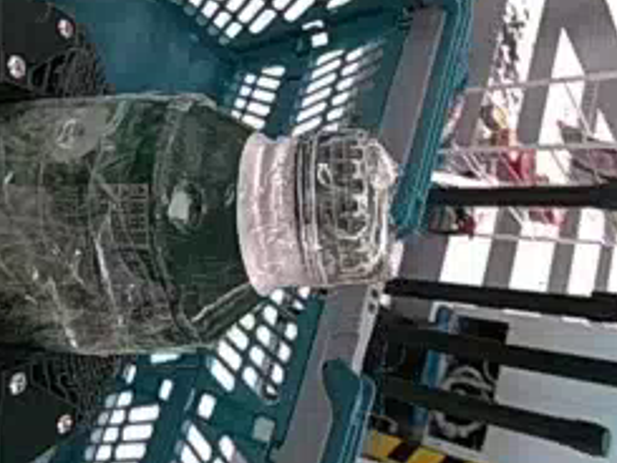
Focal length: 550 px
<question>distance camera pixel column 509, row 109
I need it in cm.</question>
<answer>274.7</answer>
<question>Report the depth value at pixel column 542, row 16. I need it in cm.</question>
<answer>299.4</answer>
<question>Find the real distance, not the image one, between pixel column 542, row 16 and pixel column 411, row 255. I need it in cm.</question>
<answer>165.8</answer>
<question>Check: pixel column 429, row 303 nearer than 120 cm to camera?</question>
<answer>no</answer>
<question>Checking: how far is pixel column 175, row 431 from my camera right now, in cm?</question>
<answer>36.1</answer>
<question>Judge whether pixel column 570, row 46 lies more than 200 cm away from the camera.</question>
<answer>yes</answer>
